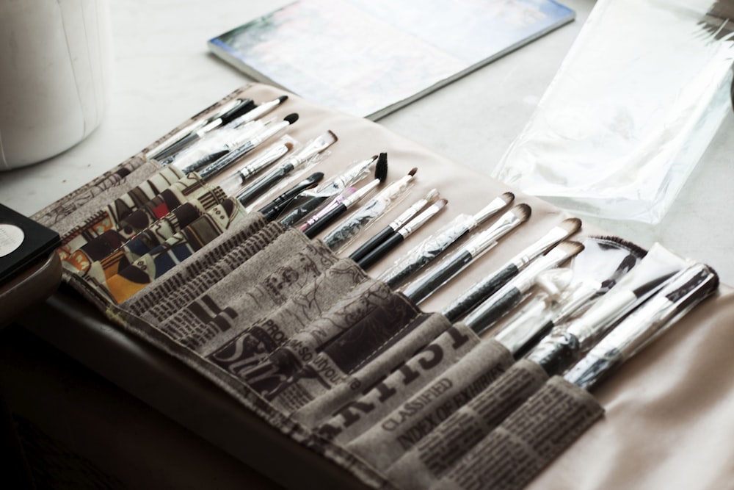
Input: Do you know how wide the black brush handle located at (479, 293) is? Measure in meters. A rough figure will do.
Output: 0.01 meters
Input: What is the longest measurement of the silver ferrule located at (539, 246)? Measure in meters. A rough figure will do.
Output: 0.04 meters
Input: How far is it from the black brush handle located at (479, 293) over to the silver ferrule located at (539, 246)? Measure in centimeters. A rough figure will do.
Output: 5 centimeters
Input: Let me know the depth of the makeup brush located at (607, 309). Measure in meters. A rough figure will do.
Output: 0.67 meters
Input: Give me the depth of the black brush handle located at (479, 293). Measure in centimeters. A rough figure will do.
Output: 70 centimeters
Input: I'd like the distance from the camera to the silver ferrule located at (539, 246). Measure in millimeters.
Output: 726 millimeters
